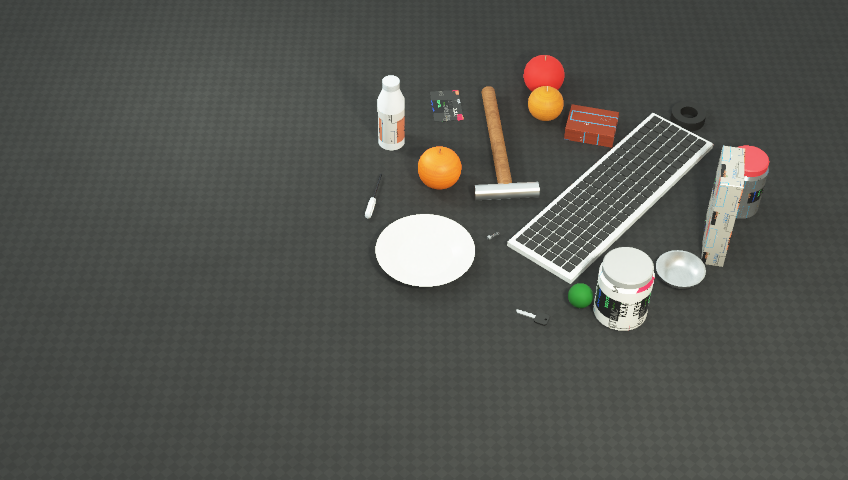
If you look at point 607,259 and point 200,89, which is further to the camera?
point 200,89

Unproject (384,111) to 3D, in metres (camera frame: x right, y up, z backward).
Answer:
(-0.069, 0.224, -2.265)

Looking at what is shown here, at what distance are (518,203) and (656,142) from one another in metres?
0.290

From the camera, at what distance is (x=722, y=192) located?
2.024 m

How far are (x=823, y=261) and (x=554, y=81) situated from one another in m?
0.586

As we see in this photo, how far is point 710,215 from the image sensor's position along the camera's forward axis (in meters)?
2.103

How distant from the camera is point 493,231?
2191 millimetres

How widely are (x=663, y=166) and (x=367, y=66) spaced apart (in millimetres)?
604

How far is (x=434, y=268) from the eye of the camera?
2.125 m

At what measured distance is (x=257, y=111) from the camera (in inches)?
94.36

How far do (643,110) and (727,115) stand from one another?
0.507ft

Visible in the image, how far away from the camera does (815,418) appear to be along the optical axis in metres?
1.931

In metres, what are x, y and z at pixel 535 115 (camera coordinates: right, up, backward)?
(0.203, 0.226, -2.364)

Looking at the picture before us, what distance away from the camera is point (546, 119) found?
2363mm

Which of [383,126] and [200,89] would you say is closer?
[383,126]

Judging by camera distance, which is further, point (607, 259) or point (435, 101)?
point (435, 101)

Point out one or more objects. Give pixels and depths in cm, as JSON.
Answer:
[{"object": "hammer", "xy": [500, 159], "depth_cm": 227.7}, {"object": "card", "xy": [446, 106], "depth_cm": 241.1}]

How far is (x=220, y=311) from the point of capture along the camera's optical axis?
2062 mm
